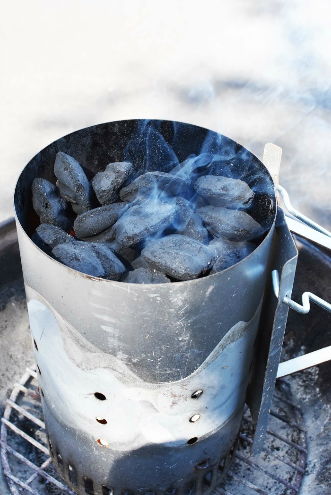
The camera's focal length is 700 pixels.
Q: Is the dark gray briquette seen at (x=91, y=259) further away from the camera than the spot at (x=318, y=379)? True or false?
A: false
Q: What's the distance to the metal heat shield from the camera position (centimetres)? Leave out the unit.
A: 53.0
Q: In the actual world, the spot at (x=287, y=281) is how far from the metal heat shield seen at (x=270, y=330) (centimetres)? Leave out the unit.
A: 7.6
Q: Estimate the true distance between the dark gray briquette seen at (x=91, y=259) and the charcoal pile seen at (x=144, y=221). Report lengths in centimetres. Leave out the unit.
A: 5.5
